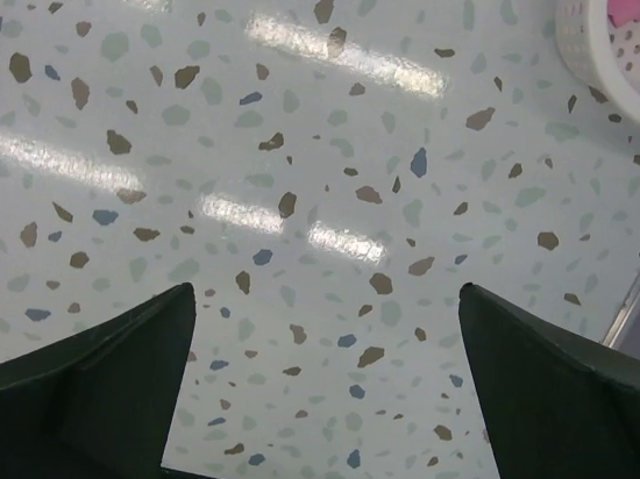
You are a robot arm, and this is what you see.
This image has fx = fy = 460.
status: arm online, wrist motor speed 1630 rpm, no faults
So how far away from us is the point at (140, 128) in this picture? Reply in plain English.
Depth: 325 millimetres.
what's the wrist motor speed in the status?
1630 rpm
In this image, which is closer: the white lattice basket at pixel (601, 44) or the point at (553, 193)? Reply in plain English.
The closer one is the white lattice basket at pixel (601, 44).
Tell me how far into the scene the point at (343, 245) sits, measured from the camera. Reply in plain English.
Depth: 357 millimetres.
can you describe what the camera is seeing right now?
a shiny white surface with brown, blue and pale green speckles fills most of the view, with bright light reflections across it. two dark gripper fingers come in from the lower corners, and part of a white container with holes and something pink in it shows at the top right.
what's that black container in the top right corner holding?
the container there is actually white, and something pink is visible in it.
